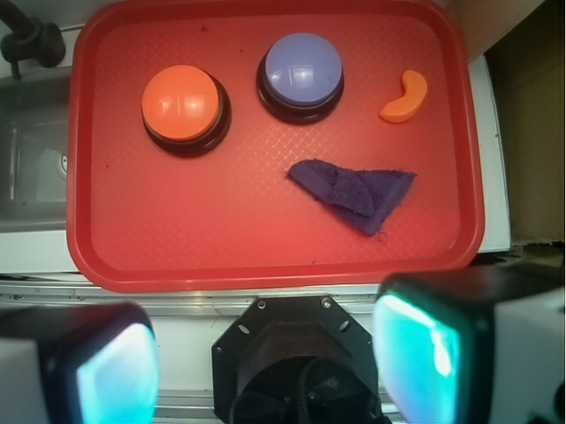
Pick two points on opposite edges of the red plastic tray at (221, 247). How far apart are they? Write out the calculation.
True span ≈ 39.7 cm
Edges: (68, 146), (477, 146)
Span in the image = 477 - 68 = 409 px
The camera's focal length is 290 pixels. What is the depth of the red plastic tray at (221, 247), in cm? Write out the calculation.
Distance from the camera = focal length · true span / span in the image = 290 · 39.7 / 409 = 28.1 cm
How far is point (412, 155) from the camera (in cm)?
28.4
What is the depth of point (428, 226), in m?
0.281
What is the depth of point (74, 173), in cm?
27.0
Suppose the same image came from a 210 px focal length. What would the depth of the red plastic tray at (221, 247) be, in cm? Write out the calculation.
Distance from the camera = focal length · true span / span in the image = 210 · 39.7 / 409 = 20.4 cm
